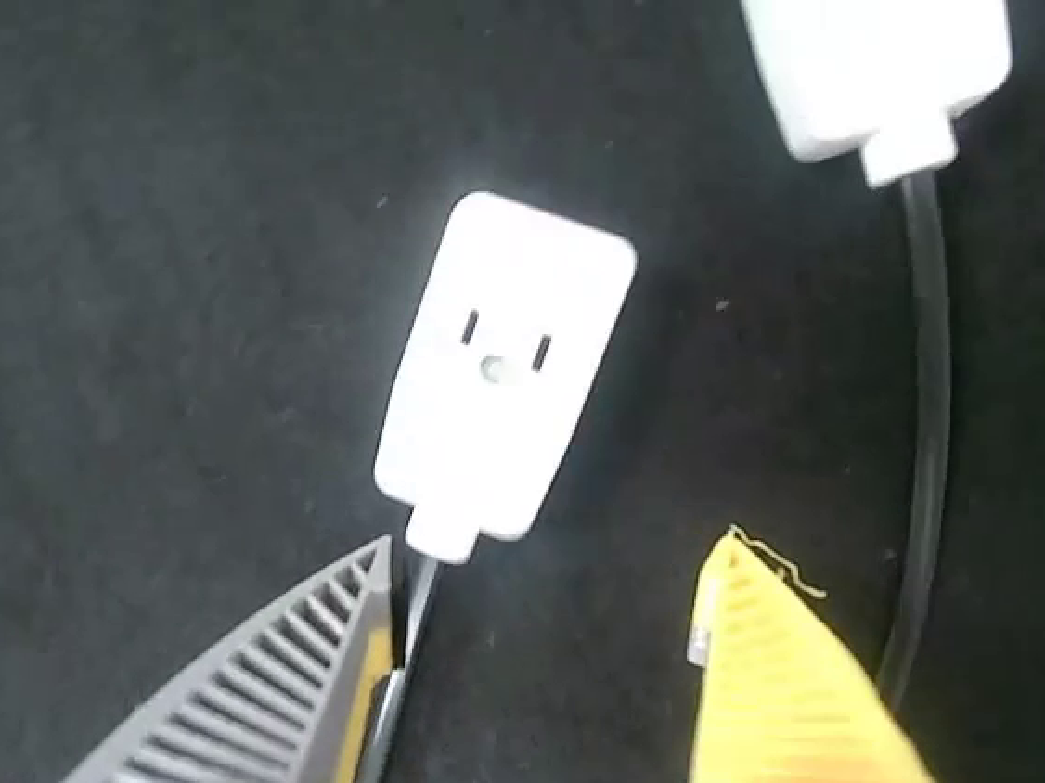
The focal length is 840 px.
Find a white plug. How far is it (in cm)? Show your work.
Pixel: (528, 286)
Edges: (435, 556), (551, 216)
Apparent size = sqrt((551 - 435)^2 + (556 - 216)^2) = 359 px
Physical size ≈ 5.8 cm
Distance = focal length * physical size / apparent size = 840 * 5.8 / 359 = 13.6 cm
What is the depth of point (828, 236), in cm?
14.1
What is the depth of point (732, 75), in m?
0.141
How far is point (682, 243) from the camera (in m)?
0.145
